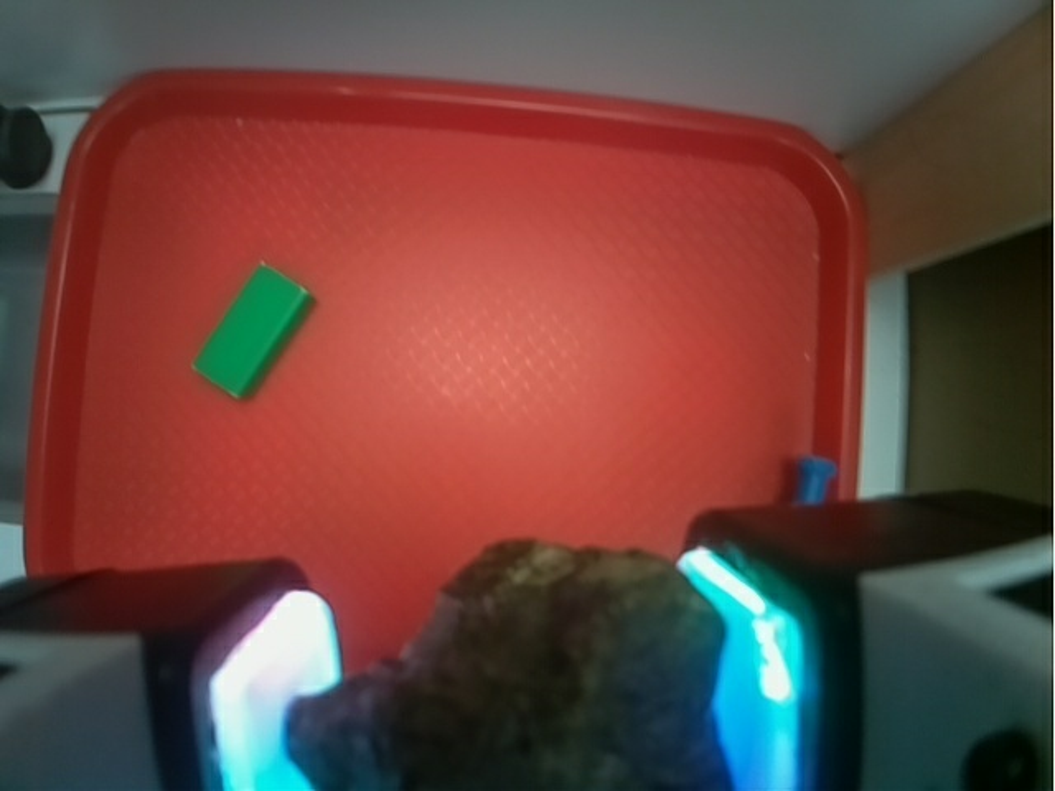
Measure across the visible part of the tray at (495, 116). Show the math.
Real size ≈ 41.1 cm
Edges: (40, 349), (860, 412)
Apparent size = √((860 − 40)² + (412 − 349)²) = 822 px
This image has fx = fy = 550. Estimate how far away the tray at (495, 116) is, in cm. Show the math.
Distance = focal length × real size ÷ apparent size = 550 × 41.1 ÷ 822 = 27.5 cm
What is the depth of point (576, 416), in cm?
27.6
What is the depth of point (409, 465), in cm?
27.1
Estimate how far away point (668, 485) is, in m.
0.277
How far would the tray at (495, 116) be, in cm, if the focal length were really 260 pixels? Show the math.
Distance = focal length × real size ÷ apparent size = 260 × 41.1 ÷ 822 = 13.0 cm
